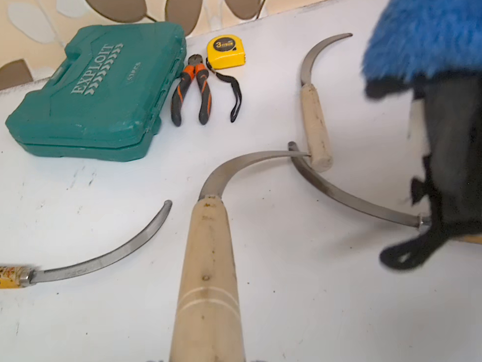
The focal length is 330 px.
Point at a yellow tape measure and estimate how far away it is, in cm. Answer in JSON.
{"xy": [226, 49], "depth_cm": 50.4}
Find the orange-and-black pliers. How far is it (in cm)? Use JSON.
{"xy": [196, 72], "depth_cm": 49.8}
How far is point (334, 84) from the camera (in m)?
0.46
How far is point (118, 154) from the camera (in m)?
0.42
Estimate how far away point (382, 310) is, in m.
0.28
